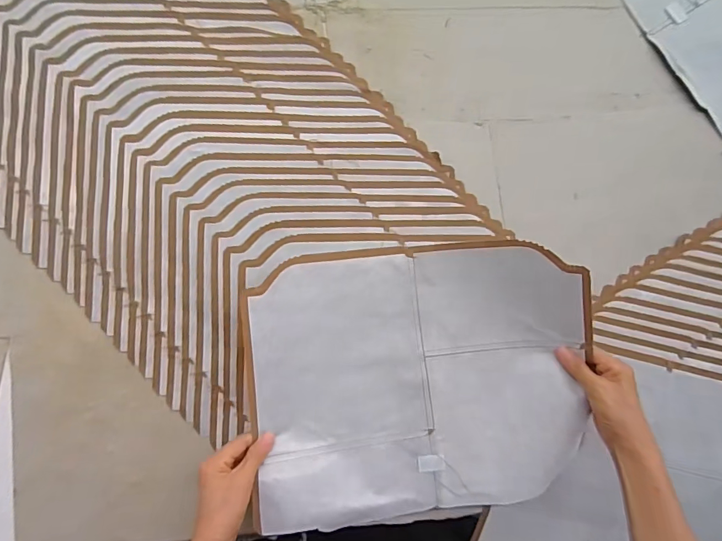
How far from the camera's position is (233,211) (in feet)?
1.801

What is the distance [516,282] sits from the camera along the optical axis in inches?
20.23

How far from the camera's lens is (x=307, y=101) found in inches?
23.12

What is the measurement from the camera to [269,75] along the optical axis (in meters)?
0.581

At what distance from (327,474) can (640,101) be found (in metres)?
0.700

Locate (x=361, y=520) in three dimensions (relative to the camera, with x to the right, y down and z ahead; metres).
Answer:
(0.000, 0.295, 0.507)

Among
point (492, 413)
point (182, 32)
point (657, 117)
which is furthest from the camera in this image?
point (657, 117)

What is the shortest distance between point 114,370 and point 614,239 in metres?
0.717

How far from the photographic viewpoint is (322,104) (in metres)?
0.591

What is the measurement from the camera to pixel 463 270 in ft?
1.708

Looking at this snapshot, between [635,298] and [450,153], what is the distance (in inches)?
13.33

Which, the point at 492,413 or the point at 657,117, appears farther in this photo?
the point at 657,117

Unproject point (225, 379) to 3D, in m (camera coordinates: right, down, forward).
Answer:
(-0.175, 0.140, 0.546)

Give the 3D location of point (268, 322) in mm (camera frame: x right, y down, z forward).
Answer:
(-108, 60, 494)

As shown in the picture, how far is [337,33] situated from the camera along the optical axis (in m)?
0.616

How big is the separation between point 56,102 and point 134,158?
0.129m

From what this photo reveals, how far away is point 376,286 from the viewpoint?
0.534 m

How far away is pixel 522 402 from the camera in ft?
1.708

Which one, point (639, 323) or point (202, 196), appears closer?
point (202, 196)

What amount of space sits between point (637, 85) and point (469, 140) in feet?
0.983

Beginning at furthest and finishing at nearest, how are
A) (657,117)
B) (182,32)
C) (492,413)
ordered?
(657,117)
(182,32)
(492,413)

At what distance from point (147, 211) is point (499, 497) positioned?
0.569 m
